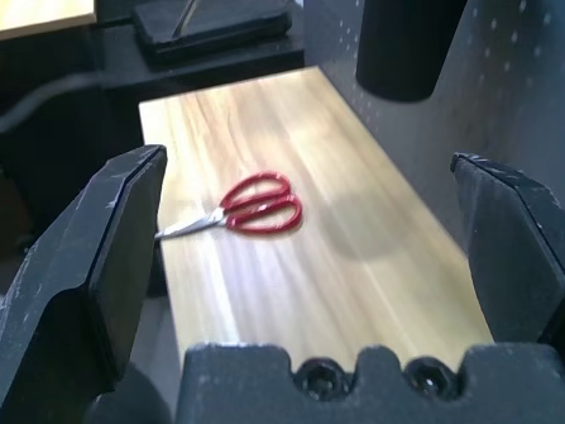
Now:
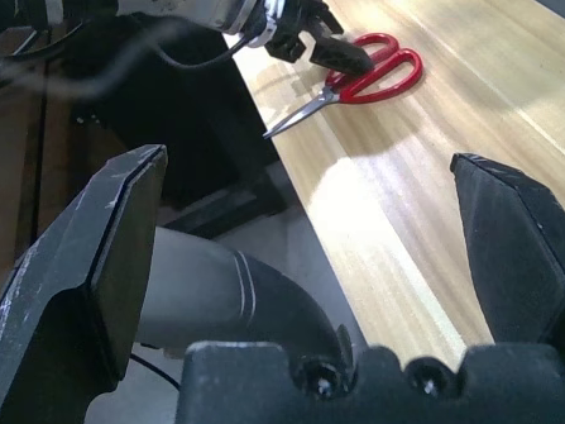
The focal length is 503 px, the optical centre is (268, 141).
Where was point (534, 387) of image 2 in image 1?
on the gripper
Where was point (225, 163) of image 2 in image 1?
hidden
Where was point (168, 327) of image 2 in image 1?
hidden
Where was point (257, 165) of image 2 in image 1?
hidden
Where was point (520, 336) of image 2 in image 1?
on the gripper
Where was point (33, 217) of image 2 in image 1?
out of view
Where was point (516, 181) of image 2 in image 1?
on the gripper
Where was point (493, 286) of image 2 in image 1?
on the gripper
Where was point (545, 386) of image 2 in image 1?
on the gripper
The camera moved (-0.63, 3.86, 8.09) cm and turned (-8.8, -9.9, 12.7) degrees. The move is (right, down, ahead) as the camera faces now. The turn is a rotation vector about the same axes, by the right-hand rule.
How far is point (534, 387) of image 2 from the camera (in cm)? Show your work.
Same point in image 1: it moves with the camera, so can't triangulate
Depth ≈ 5.9 cm
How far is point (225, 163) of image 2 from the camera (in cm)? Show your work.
Same point in image 1: hidden, so can't triangulate
Depth ≈ 119.9 cm
